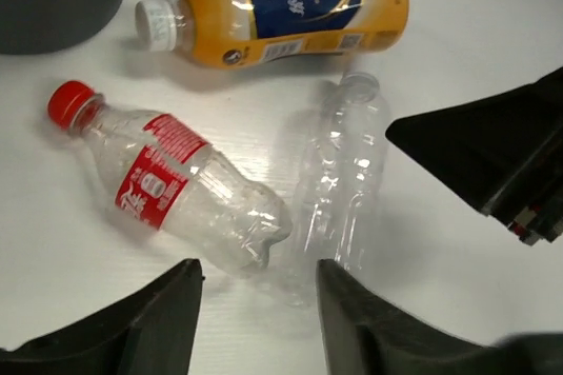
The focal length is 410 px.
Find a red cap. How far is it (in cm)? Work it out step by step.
Position in the image: (69, 98)
Edge pixels: (53, 120), (81, 83)
Span in pixels = √((81 − 53)² + (120 − 83)²) = 46 px
Physical span ≈ 2.6 cm
Distance from the camera = focal length × physical span ÷ span in pixels = 410 × 2.6 ÷ 46 = 23.2 cm
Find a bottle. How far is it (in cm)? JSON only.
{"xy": [233, 19], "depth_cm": 25.6}
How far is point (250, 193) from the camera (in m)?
0.245
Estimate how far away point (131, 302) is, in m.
0.100
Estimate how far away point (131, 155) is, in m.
0.224
